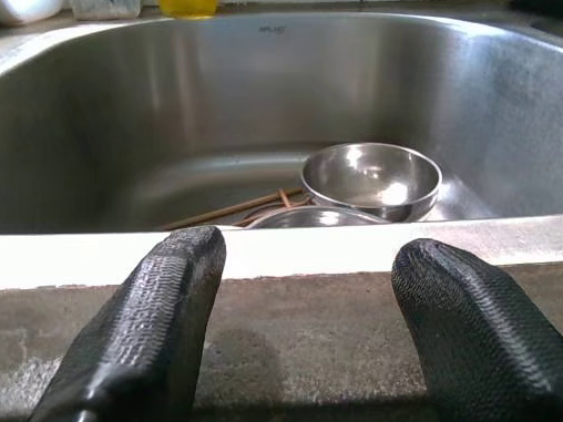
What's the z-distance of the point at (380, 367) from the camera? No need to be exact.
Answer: 10 cm
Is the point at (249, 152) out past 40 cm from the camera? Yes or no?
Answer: Yes
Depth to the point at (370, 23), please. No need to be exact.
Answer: 53 cm
